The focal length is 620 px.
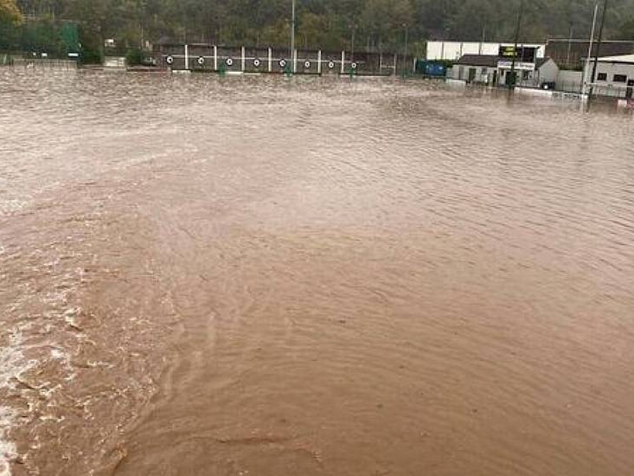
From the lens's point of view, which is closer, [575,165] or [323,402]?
[323,402]

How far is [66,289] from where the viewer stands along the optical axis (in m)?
9.34

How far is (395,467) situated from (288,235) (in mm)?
6995

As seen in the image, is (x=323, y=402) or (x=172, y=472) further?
(x=323, y=402)

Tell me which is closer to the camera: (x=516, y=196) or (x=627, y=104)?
(x=516, y=196)

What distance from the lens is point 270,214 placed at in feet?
44.9

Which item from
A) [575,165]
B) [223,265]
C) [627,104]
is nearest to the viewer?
[223,265]

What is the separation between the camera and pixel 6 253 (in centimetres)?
1072

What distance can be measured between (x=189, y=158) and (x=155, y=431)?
1421 centimetres

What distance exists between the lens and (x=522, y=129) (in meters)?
31.8

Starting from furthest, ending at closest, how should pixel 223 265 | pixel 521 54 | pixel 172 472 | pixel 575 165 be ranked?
1. pixel 521 54
2. pixel 575 165
3. pixel 223 265
4. pixel 172 472

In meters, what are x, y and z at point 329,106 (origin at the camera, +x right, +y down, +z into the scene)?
(0.83, -8.87, 41.91)

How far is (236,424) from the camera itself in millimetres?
6332

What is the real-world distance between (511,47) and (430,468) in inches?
2970

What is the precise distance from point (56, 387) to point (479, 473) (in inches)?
176

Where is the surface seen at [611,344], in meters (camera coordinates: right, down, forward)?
(4.00, 1.44, 8.30)

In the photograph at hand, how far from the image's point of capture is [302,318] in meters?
8.83

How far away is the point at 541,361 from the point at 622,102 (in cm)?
5074

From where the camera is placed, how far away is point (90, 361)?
24.1ft

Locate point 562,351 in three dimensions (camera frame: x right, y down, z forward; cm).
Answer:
(323, 149, 803)

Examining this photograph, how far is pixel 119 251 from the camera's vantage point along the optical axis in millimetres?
11069

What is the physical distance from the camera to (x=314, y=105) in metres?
42.0

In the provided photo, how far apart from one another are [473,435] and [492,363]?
161 cm
